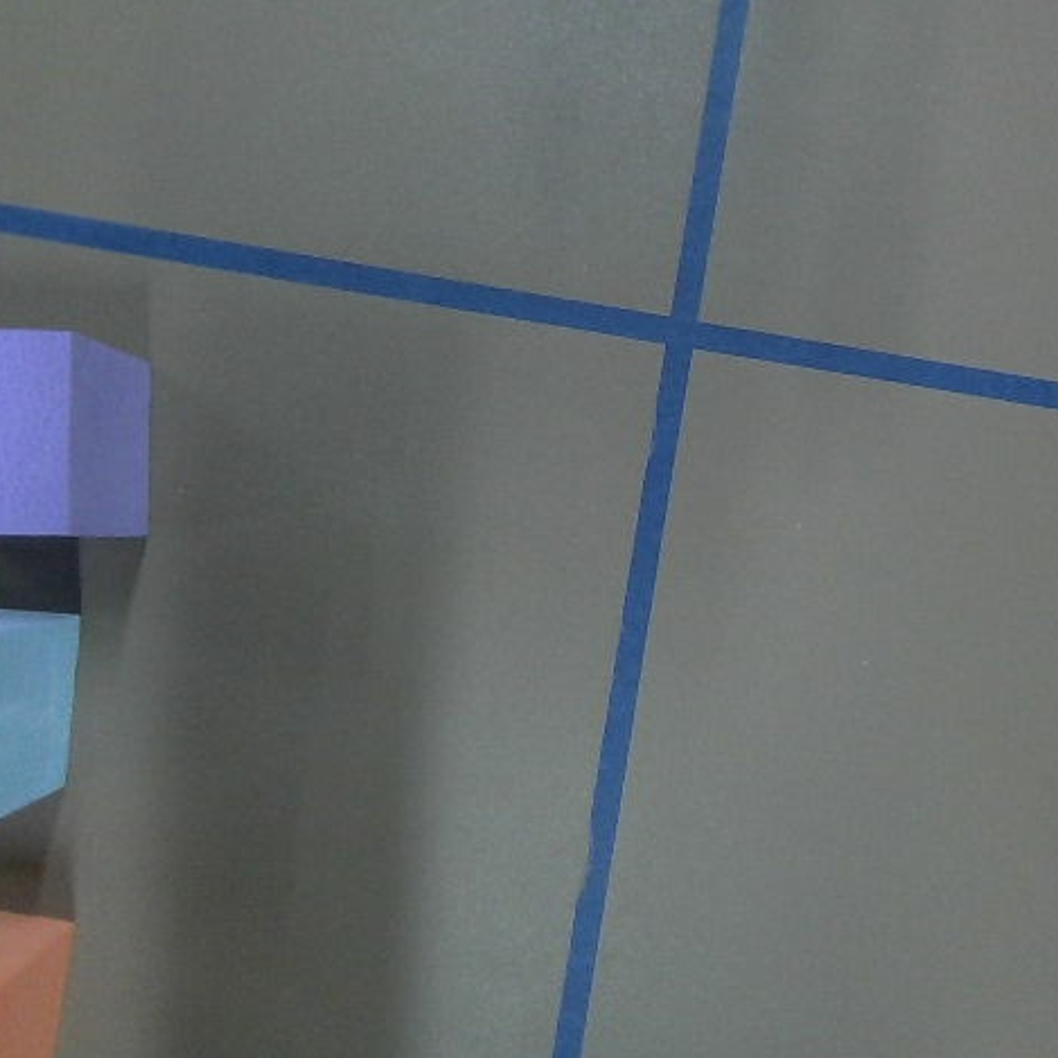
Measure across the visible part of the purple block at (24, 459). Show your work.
Real size ≈ 6.1 cm
Endpoints: (24, 330), (24, 535)
Size in the image = 535 - 330 = 205 px
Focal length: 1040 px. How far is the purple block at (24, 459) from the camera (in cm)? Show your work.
Distance = focal length · real size / size in the image = 1040 · 6.1 / 205 = 30.9 cm
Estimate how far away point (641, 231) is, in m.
0.383
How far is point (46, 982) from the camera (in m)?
0.351
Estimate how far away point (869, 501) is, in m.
0.388
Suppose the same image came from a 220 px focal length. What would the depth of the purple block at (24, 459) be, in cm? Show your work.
Distance = focal length · real size / size in the image = 220 · 6.1 / 205 = 6.5 cm
